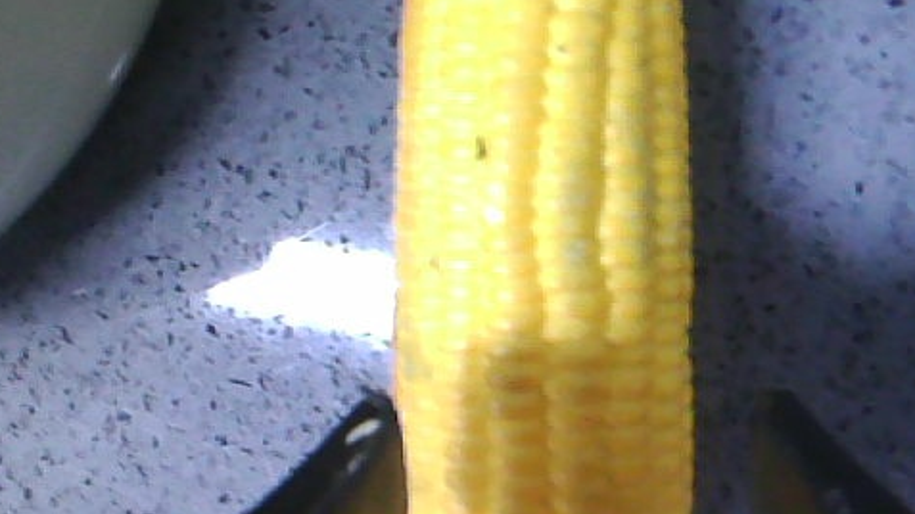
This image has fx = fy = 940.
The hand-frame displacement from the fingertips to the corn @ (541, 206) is 0.5cm left, 2.6cm up and 2.1cm forward.
